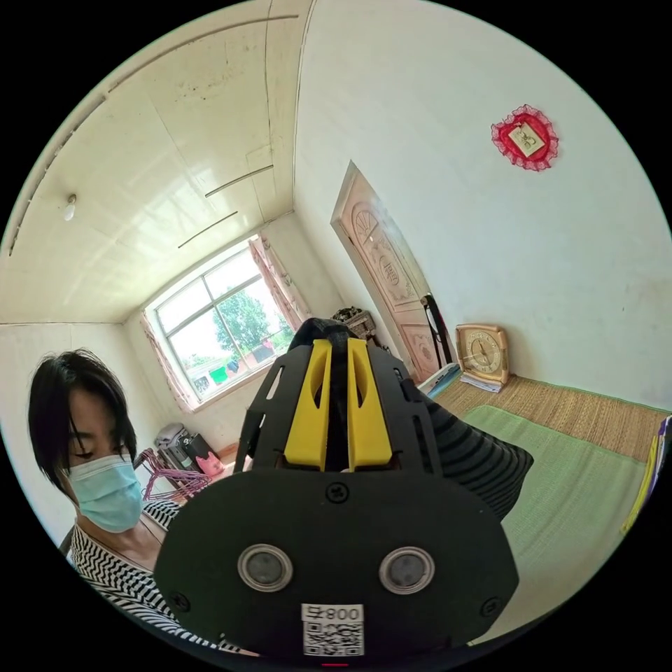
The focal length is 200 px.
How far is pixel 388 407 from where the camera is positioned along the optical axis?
0.247 feet

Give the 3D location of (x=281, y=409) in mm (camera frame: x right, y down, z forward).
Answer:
(-23, 27, 73)

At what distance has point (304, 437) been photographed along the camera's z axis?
65 millimetres

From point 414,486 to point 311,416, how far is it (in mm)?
44

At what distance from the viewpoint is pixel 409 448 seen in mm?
61

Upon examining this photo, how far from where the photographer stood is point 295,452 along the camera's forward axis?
0.06m

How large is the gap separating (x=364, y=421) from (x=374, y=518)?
0.04 meters

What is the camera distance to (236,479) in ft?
0.15

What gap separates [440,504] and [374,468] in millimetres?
26

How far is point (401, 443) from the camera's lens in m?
0.06

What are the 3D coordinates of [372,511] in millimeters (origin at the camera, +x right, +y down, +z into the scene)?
(8, 44, 40)

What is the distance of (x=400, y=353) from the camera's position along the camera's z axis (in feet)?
7.54

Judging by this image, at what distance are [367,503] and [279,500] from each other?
23 mm

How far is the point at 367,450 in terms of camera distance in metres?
0.06

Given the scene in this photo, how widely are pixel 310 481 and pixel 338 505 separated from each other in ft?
0.03

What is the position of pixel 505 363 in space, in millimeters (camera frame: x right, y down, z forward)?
(879, 113, 824)

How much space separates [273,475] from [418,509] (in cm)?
4.2

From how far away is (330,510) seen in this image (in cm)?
4.0
